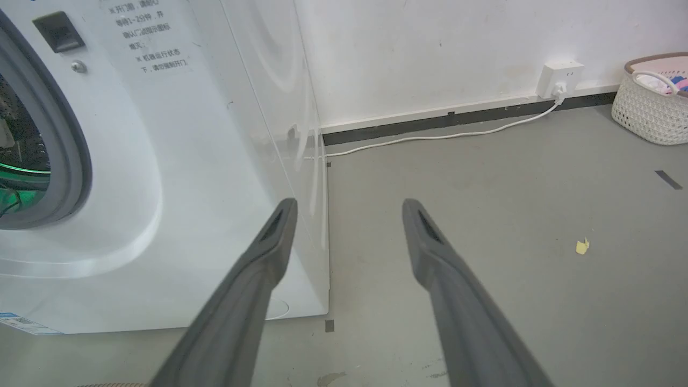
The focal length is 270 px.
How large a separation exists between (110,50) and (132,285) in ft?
1.063

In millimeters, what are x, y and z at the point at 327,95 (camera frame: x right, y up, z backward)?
(-44, 268, -739)

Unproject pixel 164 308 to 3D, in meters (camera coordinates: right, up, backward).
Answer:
(-0.280, -0.183, -0.404)

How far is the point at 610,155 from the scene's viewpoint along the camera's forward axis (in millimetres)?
651

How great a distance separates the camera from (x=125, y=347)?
48.7 centimetres

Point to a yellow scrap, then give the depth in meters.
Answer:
(581, 246), 0.507 meters

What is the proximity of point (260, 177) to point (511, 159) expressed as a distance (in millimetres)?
695

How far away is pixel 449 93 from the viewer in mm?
741

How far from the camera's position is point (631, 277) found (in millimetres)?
451

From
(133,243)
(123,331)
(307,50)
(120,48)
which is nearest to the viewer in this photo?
(120,48)

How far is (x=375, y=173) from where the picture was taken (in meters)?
0.728

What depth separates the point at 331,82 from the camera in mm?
713

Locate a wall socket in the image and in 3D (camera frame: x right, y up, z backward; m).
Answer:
(559,78), at (0.596, 0.313, -0.706)

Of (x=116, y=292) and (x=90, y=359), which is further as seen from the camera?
(x=90, y=359)

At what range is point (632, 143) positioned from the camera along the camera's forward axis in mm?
664

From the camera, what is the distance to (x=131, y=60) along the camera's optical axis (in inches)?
6.05

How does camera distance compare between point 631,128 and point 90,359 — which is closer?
point 90,359

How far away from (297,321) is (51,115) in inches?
17.50

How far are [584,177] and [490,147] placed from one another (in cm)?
22.3
